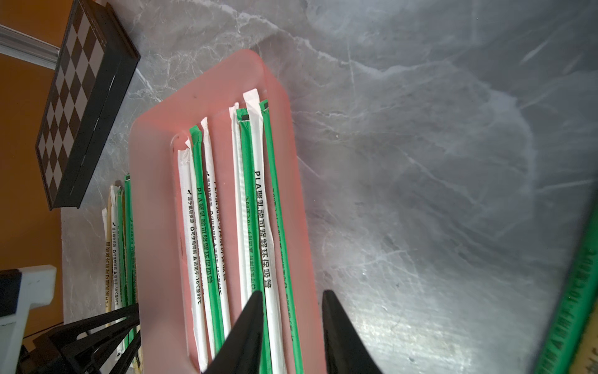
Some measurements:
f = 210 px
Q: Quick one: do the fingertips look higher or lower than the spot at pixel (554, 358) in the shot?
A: Higher.
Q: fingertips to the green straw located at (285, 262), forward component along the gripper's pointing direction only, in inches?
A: 1.9 inches.
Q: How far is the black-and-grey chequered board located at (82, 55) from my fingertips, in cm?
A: 43.9 centimetres.
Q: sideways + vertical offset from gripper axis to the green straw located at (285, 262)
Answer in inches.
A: 0.3 inches left / 1.1 inches down.
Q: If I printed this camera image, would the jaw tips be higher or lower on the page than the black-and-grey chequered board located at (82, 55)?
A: Lower.
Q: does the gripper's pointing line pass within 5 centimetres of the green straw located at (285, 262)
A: Yes.
